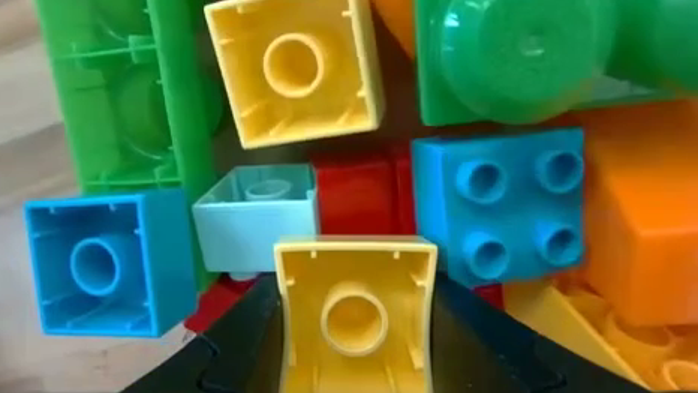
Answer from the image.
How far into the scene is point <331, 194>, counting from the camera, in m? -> 0.13m.
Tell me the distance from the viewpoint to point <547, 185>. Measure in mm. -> 101mm.
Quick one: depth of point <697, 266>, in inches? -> 3in.
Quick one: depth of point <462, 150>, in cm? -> 10cm.
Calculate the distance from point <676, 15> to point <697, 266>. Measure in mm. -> 42mm.
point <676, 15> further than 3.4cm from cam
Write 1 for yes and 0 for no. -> 1
